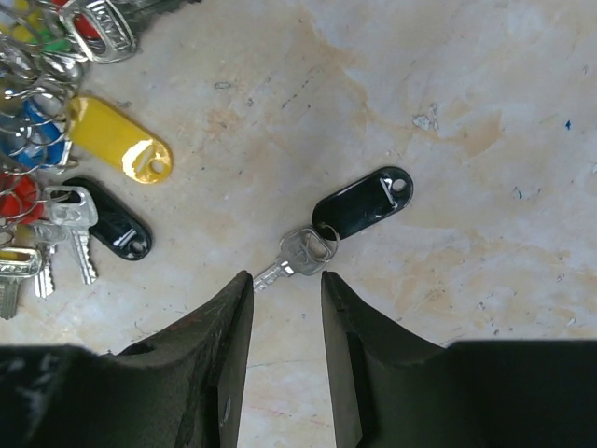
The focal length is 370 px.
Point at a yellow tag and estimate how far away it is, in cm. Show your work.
Pixel: (104, 133)
Endpoints: (105, 159), (130, 121)
Size in pixels = sqrt((130 - 105)**2 + (159 - 121)**2) = 45 px
Real size ~ 2.0 cm
Distance = focal length * real size / size in pixels = 370 * 2.0 / 45 = 16.4 cm
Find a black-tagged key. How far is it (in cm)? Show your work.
Pixel: (382, 193)
Endpoints: (315, 227), (411, 178)
Size in pixels = sqrt((411 - 315)**2 + (227 - 178)**2) = 108 px
Real size ~ 4.8 cm
Distance = focal length * real size / size in pixels = 370 * 4.8 / 108 = 16.4 cm
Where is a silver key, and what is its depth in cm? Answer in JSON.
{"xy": [77, 217], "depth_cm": 16.9}
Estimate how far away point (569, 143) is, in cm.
15.9
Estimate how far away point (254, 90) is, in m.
0.152
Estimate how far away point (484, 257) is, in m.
0.180
